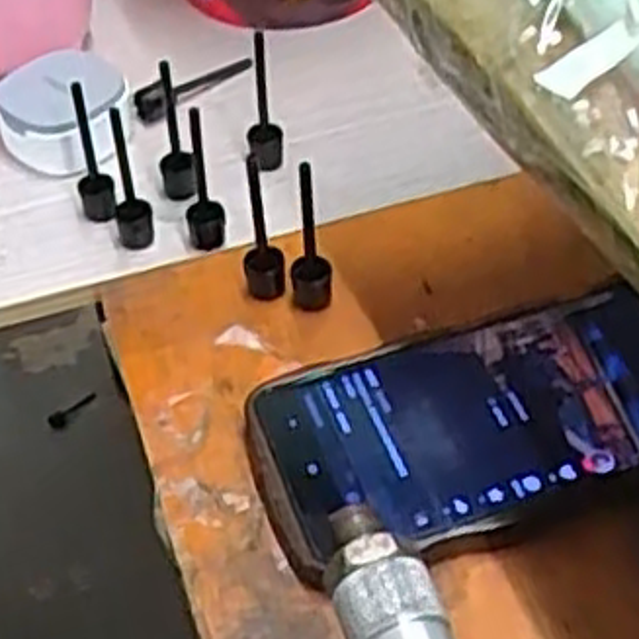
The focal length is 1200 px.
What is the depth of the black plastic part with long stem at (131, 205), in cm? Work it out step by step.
Edge pixels: (119, 107), (127, 249)
Physical size ≈ 5.4 cm
Apparent size = √((127 - 119)² + (249 - 107)²) = 142 px
Depth = focal length × physical size / apparent size = 1200 × 5.4 / 142 = 45.6 cm
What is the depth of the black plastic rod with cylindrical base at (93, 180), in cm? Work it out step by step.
Edge pixels: (78, 81), (90, 221)
Physical size ≈ 5.5 cm
Apparent size = √((90 - 78)² + (221 - 81)²) = 141 px
Depth = focal length × physical size / apparent size = 1200 × 5.5 / 141 = 46.8 cm
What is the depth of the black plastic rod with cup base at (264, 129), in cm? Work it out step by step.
Edge pixels: (261, 31), (261, 171)
Physical size ≈ 5.7 cm
Apparent size = 171 - 31 = 140 px
Depth = focal length × physical size / apparent size = 1200 × 5.7 / 140 = 48.9 cm
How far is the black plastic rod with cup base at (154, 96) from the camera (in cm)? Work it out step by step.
Edge pixels: (135, 114), (248, 57)
Physical size ≈ 5.7 cm
Apparent size = √((248 - 135)² + (114 - 57)²) = 127 px
Depth = focal length × physical size / apparent size = 1200 × 5.7 / 127 = 53.9 cm
